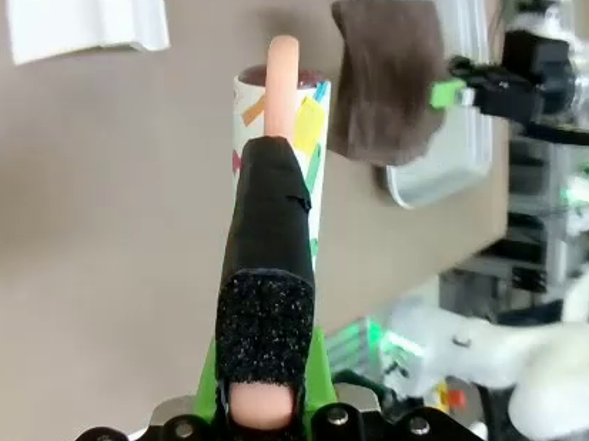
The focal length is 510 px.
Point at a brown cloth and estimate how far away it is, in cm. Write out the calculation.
Pixel: (384, 124)
Endpoints: (340, 80), (433, 83)
Size in pixels = sqrt((433 - 340)^2 + (83 - 80)^2) = 93 px
Physical size ≈ 8.3 cm
Distance = focal length * physical size / size in pixels = 510 * 8.3 / 93 = 45.5 cm
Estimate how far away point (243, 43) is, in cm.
49.7
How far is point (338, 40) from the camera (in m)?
0.58
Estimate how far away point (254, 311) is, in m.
0.10
